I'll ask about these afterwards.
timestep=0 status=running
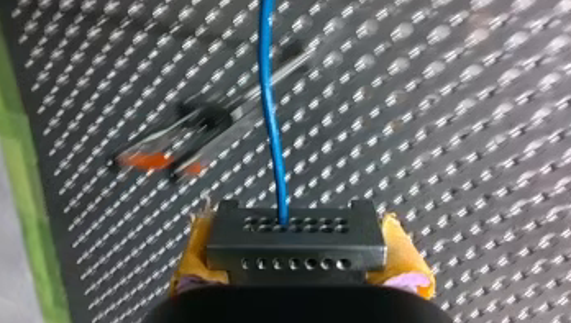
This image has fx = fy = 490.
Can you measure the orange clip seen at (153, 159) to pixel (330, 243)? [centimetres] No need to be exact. roughly 9 centimetres
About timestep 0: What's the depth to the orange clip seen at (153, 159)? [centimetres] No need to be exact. Maybe 18 centimetres.
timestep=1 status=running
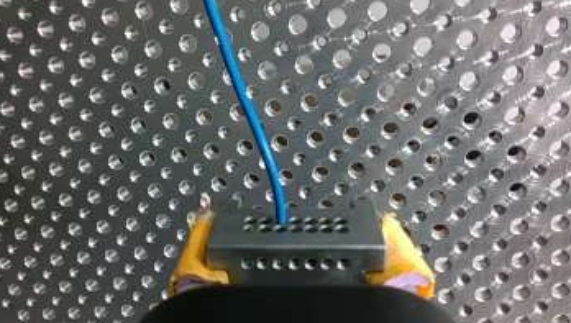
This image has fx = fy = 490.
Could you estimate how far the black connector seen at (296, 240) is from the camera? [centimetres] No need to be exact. It's about 11 centimetres away.
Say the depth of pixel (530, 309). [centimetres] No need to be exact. I'd say 28 centimetres.
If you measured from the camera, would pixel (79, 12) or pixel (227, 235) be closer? Closer: pixel (227, 235)
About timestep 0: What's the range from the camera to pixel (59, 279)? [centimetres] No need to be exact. Roughly 52 centimetres from the viewpoint.
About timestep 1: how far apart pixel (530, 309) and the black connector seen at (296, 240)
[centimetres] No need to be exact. The distance is about 22 centimetres.
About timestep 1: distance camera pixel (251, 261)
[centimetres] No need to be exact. Maybe 11 centimetres.
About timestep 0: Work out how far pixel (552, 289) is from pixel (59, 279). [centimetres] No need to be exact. Approximately 46 centimetres.
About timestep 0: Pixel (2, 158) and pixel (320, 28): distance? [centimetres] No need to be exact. That's roughly 34 centimetres.
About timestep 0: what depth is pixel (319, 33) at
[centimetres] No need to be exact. Approximately 30 centimetres.
